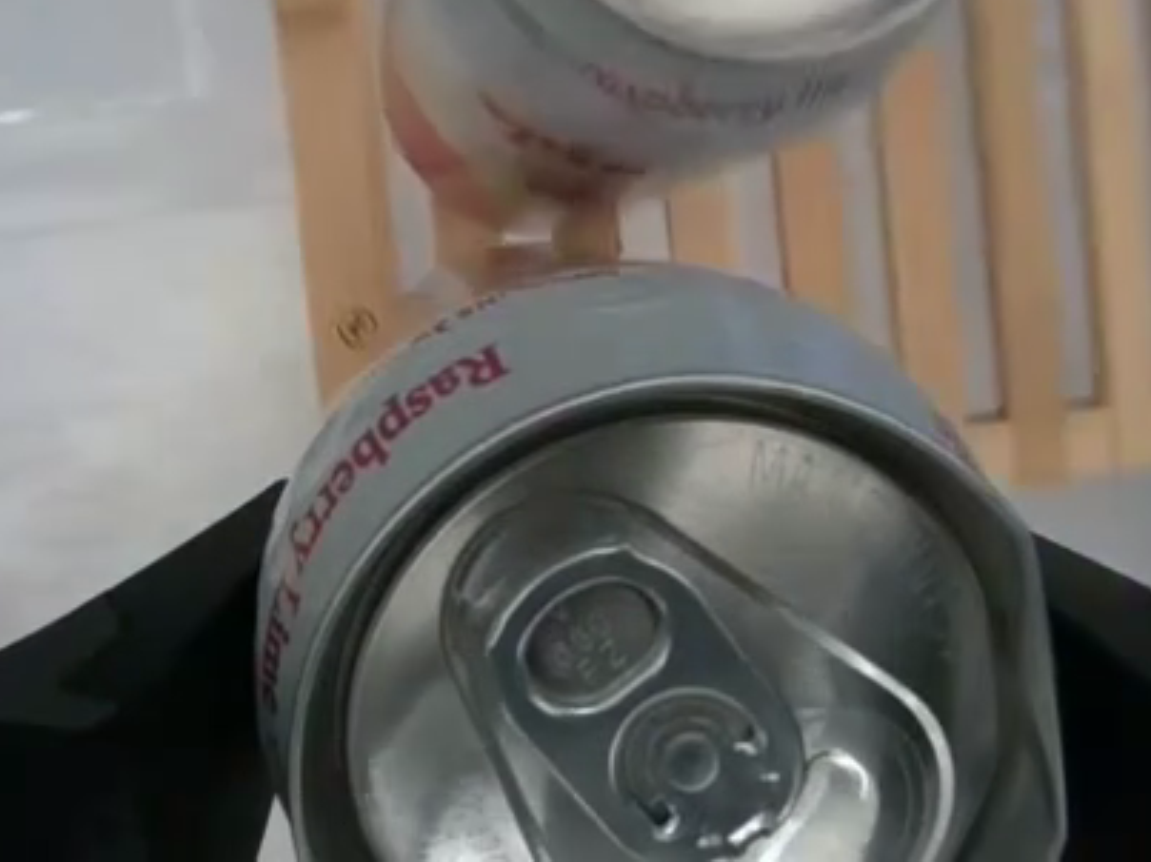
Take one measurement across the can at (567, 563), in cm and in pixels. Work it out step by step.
Real size: about 6.1 cm
Edges: (264, 563), (1035, 563)
Size in the image = 1035 - 264 = 771 px
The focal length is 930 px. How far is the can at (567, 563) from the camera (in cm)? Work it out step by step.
Depth = focal length * real size / size in the image = 930 * 6.1 / 771 = 7.4 cm
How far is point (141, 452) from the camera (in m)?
0.361
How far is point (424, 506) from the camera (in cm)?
6.8
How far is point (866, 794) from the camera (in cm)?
7.0
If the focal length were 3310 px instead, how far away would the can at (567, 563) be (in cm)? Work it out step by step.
Depth = focal length * real size / size in the image = 3310 * 6.1 / 771 = 26.2 cm
